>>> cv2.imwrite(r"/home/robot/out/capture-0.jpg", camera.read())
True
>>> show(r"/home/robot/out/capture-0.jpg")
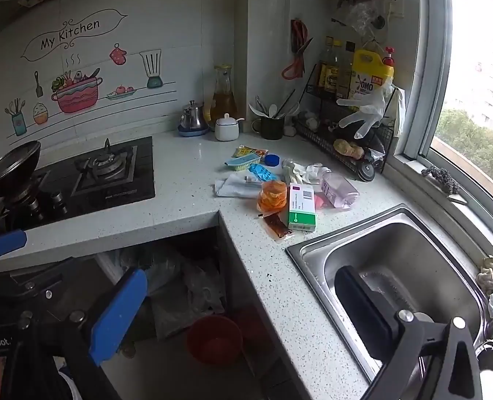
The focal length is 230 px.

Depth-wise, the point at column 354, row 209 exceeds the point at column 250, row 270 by 5.6 inches.
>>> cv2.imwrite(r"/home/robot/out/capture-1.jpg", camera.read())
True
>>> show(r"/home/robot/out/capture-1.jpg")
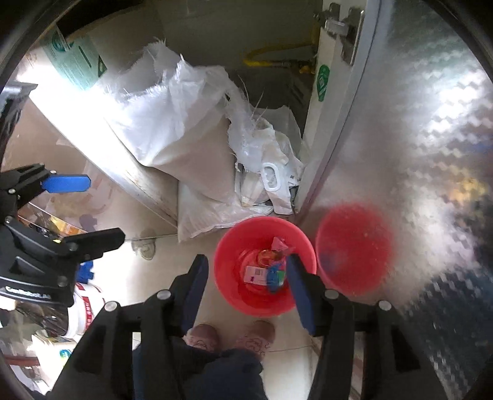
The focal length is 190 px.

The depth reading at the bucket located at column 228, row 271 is 19.3 inches.
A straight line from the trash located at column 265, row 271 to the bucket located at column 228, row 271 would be 5.4 inches long.
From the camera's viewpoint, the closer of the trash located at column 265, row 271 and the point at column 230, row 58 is the point at column 230, row 58.
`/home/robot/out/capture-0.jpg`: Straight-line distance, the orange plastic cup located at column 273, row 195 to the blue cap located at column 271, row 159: 8.9 inches.
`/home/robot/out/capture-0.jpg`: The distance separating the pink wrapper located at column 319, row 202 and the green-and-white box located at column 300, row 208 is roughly 3.4 inches.
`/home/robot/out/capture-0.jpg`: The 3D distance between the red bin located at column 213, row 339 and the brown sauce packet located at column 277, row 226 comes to 30.1 inches.
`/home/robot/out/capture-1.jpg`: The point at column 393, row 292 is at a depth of 4.8 inches.
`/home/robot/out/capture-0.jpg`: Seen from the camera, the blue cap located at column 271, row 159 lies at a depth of 25.9 inches.
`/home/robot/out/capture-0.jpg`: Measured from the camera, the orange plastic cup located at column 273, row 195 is 18.2 inches away.
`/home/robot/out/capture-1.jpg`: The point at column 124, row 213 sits 17.2 inches from the camera.
